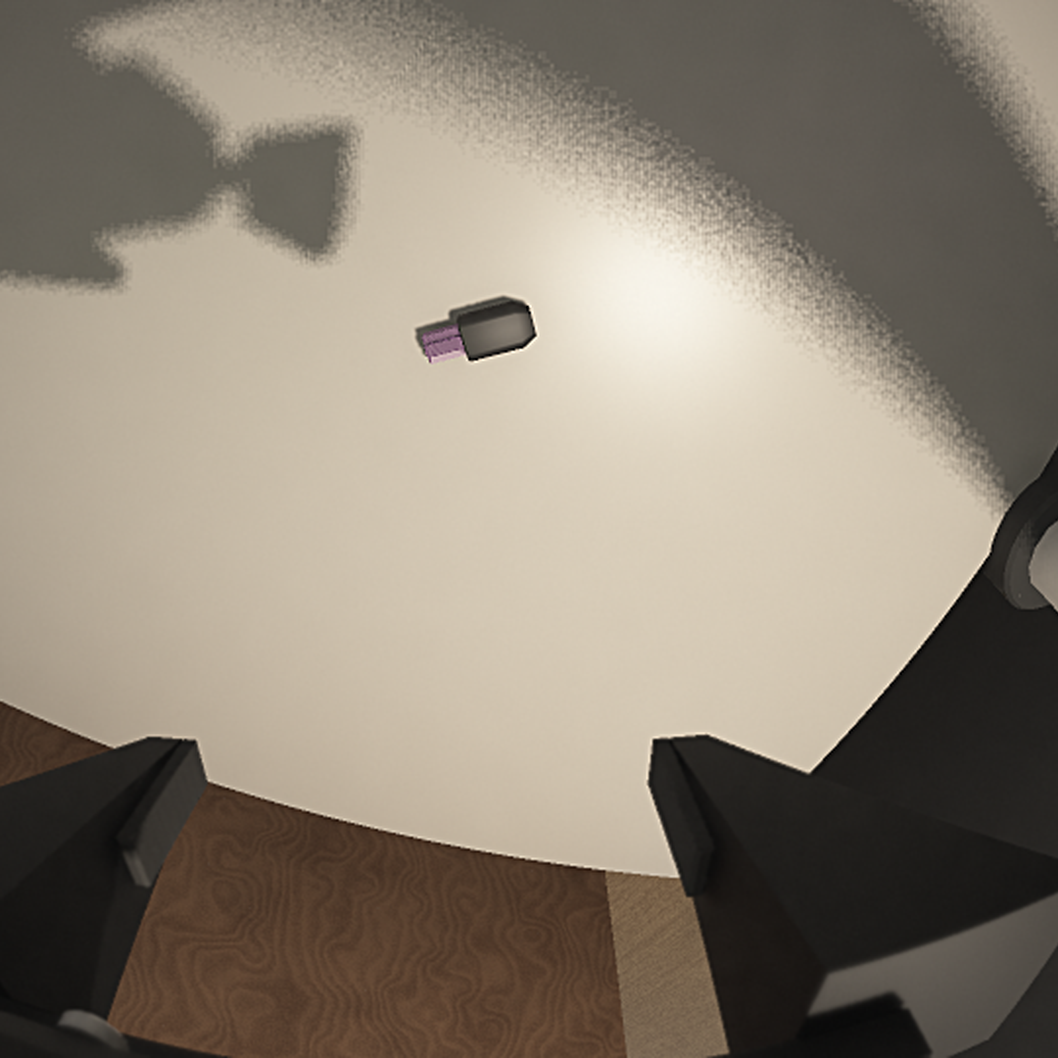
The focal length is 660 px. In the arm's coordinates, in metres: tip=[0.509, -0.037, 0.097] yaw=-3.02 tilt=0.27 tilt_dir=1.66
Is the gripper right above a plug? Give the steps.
Plug: pixel (482, 334)
Going straight down, the gripper lands at: (463, 347)
Offset right in the image ≈ 0.008 m
Offset up in the image ≈ 0.006 m
Image right, in the arm's axes = (cos(yaw), sin(yaw)) = (cos(-3.02), sin(-3.02)) = (-0.993, -0.121)
Image up, in the arm's axes = (-sin(yaw), cos(yaw)) = (0.121, -0.993)
Move = offset right · image right + offset up · image up = 0.008 · (-0.993, -0.121) + 0.006 · (0.121, -0.993) = (-0.007, -0.007) m
Goal = tip + move = (0.509, -0.037) + (-0.007, -0.007) = (0.502, -0.044) m
Length of the move = √((-0.007)² + (-0.007)²) = 0.010 m
Lined up (within 0.02 m)? 0.010 < 0.02, so yes
